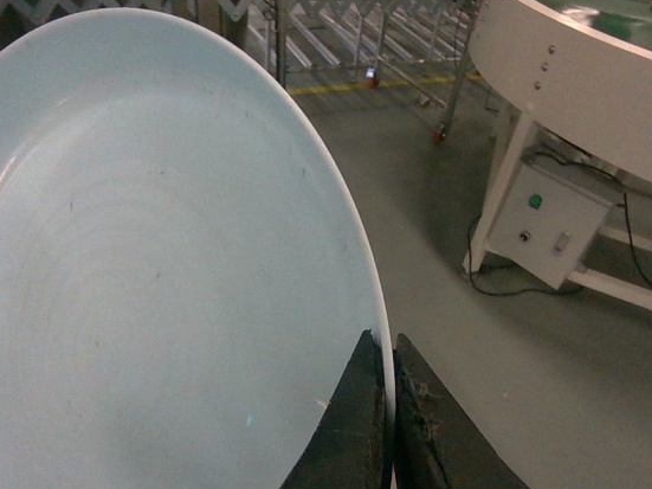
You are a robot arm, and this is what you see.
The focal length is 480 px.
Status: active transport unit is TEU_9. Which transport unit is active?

The active transport unit is TEU_9.

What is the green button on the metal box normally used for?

It is normally pressed to start or switch on a machine.

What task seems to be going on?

Picking up or moving a plate

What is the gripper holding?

A white plate

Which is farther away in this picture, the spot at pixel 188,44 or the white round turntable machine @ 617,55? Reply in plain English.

The white round turntable machine @ 617,55 is deeper.

